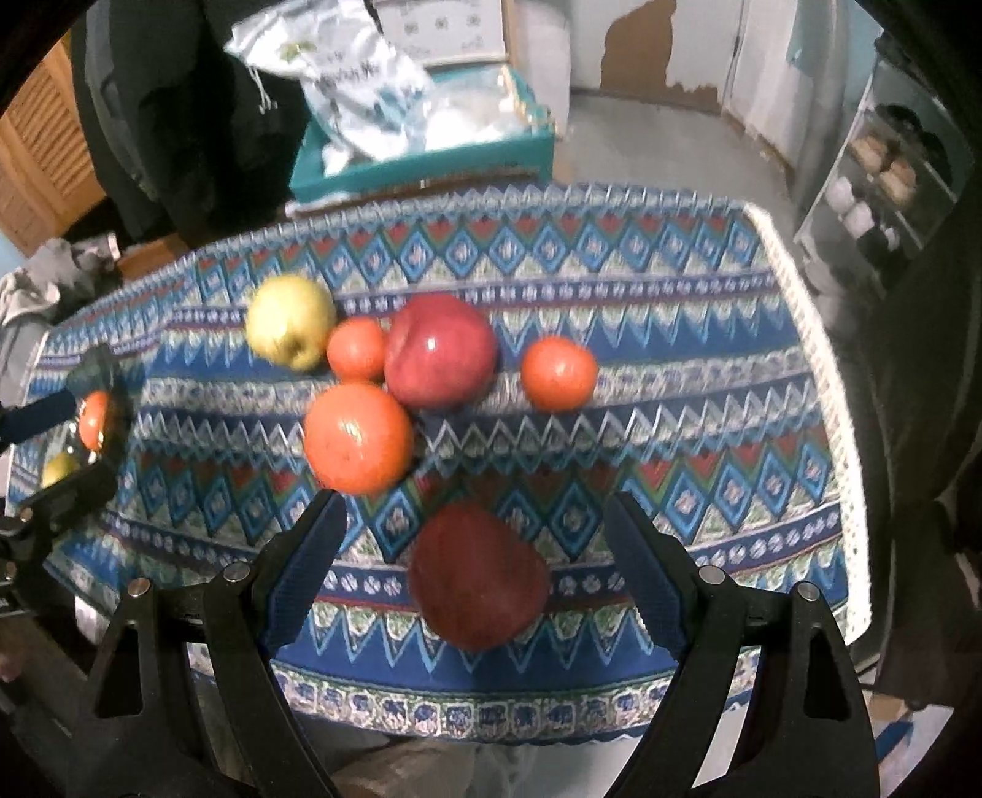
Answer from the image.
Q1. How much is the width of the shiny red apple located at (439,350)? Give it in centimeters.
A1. 6.7

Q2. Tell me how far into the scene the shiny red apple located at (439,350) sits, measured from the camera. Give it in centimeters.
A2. 19.9

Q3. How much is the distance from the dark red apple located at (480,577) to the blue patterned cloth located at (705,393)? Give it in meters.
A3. 0.193

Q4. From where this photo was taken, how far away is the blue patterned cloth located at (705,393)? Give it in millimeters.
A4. 227

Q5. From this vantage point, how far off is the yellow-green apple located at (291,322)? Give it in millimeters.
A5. 224

